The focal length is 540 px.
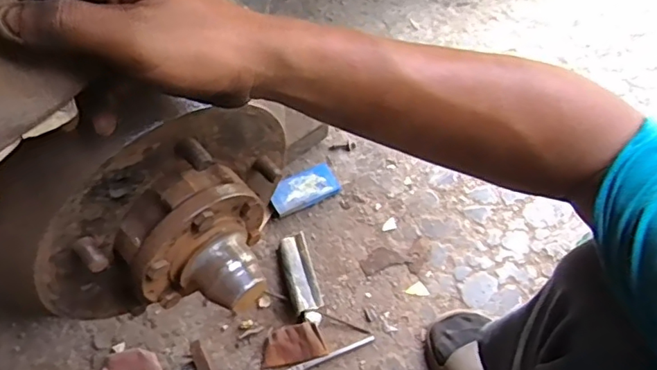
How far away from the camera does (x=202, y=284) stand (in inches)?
15.64

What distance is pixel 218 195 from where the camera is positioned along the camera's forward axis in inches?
15.69

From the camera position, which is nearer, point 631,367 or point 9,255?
point 631,367

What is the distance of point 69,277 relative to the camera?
389 millimetres

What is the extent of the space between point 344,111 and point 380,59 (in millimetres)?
35

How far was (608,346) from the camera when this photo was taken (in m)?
0.309

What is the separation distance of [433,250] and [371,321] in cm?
14.2

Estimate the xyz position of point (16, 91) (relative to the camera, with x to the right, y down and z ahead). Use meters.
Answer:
(-0.153, -0.046, 0.266)

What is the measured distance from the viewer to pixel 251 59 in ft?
0.902

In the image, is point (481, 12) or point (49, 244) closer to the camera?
point (49, 244)

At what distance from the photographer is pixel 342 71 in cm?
29.4

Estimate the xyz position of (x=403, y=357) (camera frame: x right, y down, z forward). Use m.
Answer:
(0.106, 0.243, 0.765)

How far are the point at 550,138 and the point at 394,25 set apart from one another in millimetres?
746

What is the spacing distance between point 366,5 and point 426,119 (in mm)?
770

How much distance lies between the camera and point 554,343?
0.347 meters

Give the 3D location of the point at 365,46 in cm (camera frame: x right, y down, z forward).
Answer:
(2.0, -7.5, 29.4)

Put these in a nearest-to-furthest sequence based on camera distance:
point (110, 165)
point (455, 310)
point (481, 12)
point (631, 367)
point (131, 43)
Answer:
point (131, 43) → point (631, 367) → point (110, 165) → point (455, 310) → point (481, 12)

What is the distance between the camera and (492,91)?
1.021 feet

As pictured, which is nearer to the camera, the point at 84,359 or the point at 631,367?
the point at 631,367

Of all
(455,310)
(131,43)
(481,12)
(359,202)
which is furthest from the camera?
(481,12)

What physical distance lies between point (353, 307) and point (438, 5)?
59.6 centimetres

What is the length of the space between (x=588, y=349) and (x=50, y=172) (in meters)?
0.345

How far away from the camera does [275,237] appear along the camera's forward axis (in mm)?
858
